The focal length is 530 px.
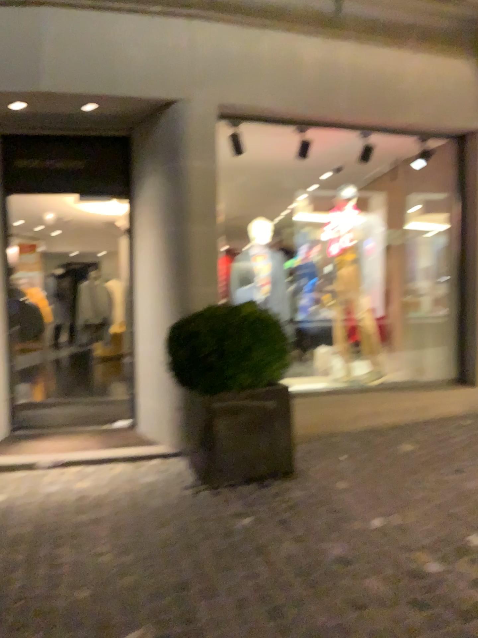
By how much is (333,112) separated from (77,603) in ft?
12.2

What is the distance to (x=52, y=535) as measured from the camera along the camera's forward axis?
2.76m

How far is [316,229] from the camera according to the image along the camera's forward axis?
15.0ft

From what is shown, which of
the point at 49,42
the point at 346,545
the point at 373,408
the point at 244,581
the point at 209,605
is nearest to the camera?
the point at 209,605

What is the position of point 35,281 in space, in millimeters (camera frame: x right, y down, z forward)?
(-1749, -261, 4590)

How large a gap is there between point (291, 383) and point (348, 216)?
1544 mm

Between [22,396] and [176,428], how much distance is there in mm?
1502

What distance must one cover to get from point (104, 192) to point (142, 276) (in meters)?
0.85

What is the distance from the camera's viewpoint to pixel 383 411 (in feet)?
14.6

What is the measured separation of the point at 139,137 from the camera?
14.9 ft

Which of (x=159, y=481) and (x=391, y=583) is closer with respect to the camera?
(x=391, y=583)

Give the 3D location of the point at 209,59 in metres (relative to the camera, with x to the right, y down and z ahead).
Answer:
(-0.21, -1.85, 3.92)

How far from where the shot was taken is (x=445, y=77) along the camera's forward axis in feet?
14.7

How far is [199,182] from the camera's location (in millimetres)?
3902

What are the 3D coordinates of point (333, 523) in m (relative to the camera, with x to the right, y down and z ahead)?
(0.49, 1.09, 2.75)

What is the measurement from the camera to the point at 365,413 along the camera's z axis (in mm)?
4414

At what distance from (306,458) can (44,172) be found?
324 cm

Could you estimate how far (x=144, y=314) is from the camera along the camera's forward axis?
15.1 feet

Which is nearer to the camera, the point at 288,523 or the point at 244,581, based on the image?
the point at 244,581

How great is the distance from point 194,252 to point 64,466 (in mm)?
1783

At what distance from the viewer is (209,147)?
12.8 feet

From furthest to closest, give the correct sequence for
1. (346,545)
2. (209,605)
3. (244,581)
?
(346,545) → (244,581) → (209,605)

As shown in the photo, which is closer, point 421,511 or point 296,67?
point 421,511
